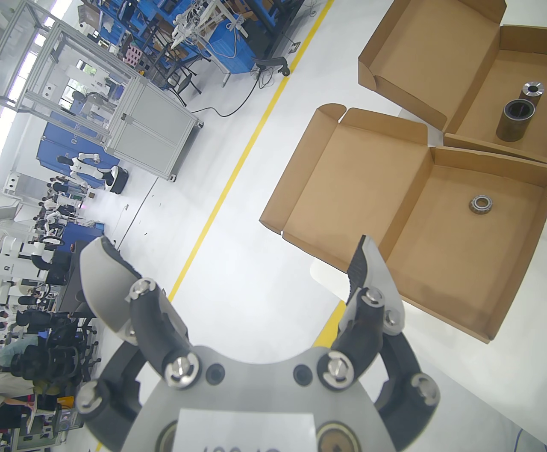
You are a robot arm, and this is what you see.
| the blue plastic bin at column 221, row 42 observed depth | 196.9 cm. |
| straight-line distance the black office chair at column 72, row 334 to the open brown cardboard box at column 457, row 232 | 404.5 cm. |
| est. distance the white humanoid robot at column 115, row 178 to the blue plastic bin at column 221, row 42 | 322.6 cm. |
